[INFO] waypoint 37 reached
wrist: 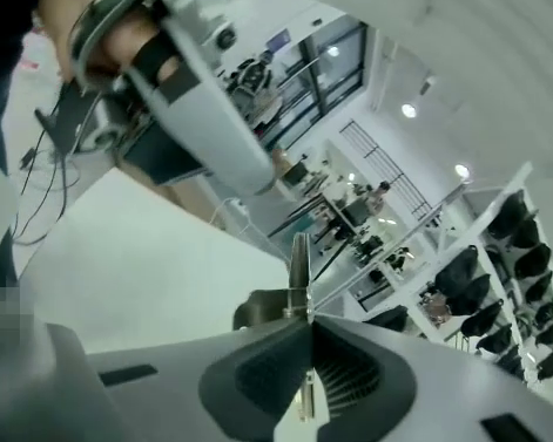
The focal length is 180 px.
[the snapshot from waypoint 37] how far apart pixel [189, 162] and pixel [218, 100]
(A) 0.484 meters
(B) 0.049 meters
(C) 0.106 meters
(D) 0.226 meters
B
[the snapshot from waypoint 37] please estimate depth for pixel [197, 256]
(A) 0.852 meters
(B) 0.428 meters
B
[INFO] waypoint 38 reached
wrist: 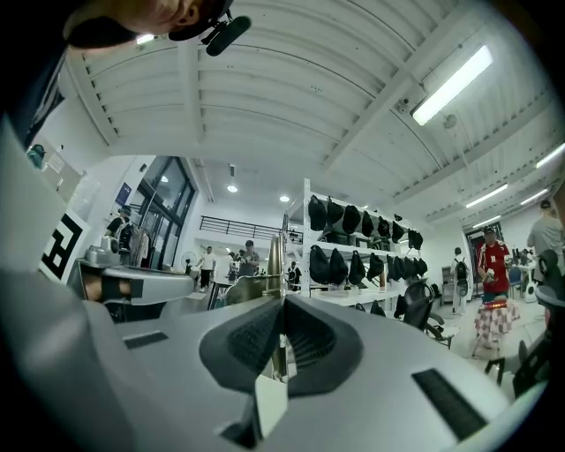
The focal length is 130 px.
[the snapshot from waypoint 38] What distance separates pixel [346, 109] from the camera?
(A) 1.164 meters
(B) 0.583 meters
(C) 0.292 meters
A
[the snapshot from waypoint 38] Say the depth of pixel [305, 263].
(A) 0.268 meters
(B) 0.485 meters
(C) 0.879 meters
C
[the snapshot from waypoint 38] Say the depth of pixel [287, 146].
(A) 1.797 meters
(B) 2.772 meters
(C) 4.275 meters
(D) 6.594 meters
A
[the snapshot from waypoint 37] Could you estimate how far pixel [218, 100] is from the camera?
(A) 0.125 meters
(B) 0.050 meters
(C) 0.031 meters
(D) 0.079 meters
D
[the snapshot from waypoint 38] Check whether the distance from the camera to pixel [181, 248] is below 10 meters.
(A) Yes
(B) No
A
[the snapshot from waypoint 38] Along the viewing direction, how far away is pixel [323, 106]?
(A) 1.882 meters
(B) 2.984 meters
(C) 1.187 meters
C
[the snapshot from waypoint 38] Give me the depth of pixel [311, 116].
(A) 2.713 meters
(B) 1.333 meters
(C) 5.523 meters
B
